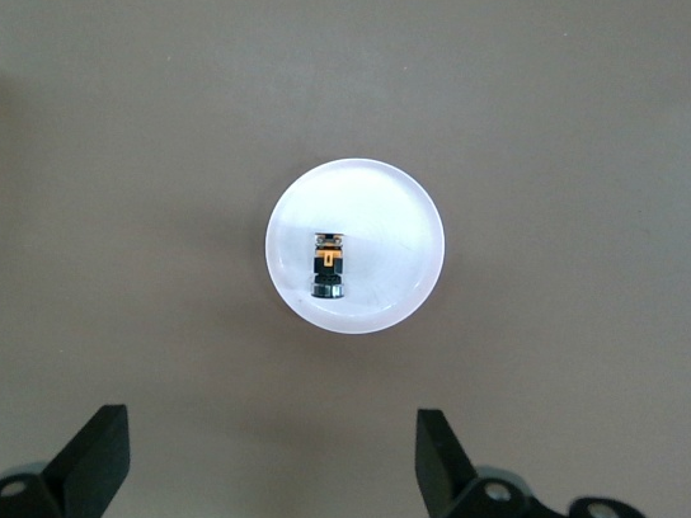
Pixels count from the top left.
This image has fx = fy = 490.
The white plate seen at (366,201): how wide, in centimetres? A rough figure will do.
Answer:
approx. 19 cm
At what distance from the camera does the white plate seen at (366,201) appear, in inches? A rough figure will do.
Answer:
approx. 20 in
